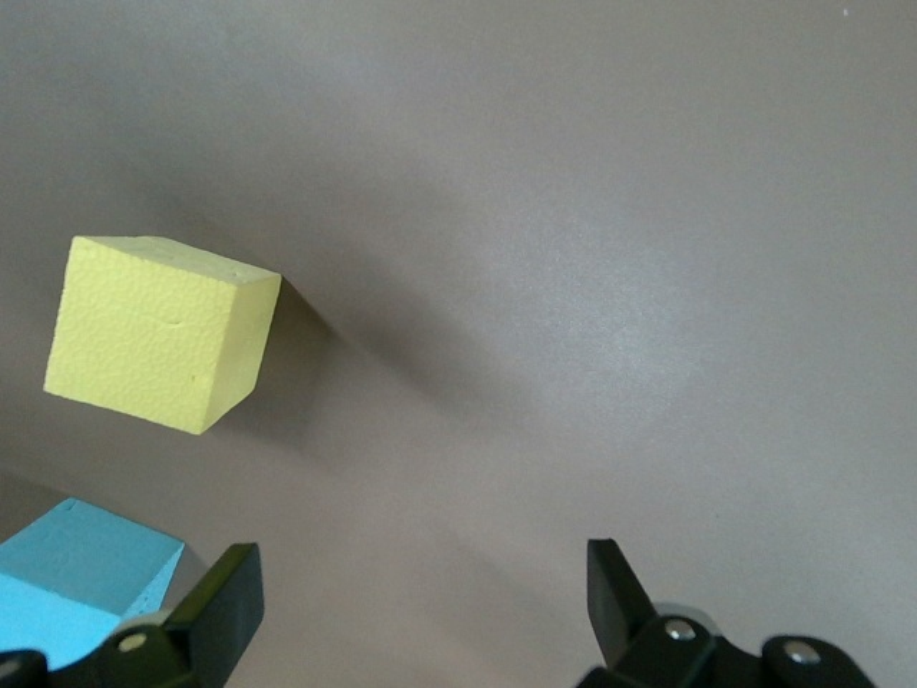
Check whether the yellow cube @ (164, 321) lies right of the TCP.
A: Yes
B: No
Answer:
B
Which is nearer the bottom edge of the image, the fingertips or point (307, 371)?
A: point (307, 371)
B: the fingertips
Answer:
B
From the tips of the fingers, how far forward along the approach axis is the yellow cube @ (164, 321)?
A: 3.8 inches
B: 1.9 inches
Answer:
B
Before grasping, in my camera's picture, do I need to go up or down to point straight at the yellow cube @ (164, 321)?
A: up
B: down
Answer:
A
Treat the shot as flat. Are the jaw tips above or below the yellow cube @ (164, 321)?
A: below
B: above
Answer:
A
